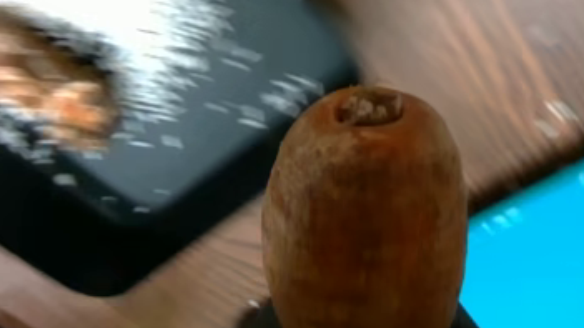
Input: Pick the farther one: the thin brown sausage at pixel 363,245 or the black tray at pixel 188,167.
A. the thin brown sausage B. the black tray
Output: B.
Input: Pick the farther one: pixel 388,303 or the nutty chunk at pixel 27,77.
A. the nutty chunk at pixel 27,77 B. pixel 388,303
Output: A.
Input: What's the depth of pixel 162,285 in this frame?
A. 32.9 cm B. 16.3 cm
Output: A.
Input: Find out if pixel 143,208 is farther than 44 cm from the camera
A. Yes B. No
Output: B.
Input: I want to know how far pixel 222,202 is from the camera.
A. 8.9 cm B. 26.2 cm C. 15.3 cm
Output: B.
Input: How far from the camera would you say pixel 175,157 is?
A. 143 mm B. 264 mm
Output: B.
